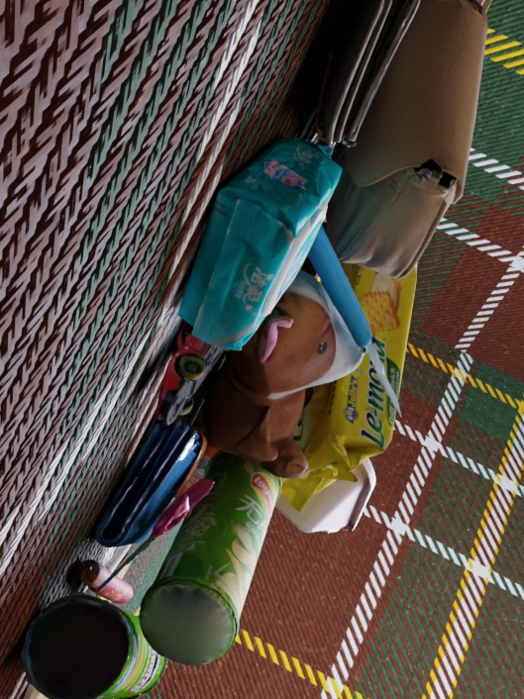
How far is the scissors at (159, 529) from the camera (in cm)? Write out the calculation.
Edges: (208, 479), (96, 594)
Actual size across the view: about 11.9 cm
Apparent size = sqrt((208 - 96)^2 + (594 - 479)^2) = 161 px
Focal length: about 910 px
Depth = focal length * actual size / apparent size = 910 * 11.9 / 161 = 67.3 cm
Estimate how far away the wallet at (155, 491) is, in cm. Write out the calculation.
Edges: (183, 422), (111, 547)
Actual size across the view: about 11.1 cm
Apparent size = sqrt((183 - 111)^2 + (547 - 422)^2) = 144 px
Depth = focal length * actual size / apparent size = 910 * 11.1 / 144 = 70.1 cm
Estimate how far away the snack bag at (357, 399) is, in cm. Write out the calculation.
Edges: (367, 268), (299, 509)
Actual size across the view: about 23.4 cm
Apparent size = sqrt((367 - 299)^2 + (509 - 268)^2) = 250 px
Depth = focal length * actual size / apparent size = 910 * 23.4 / 250 = 85.2 cm
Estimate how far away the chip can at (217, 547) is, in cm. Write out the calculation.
Edges: (251, 464), (172, 660)
Actual size across the view: about 16.8 cm
Apparent size = sqrt((251 - 172)^2 + (660 - 464)^2) = 211 px
Depth = focal length * actual size / apparent size = 910 * 16.8 / 211 = 72.5 cm
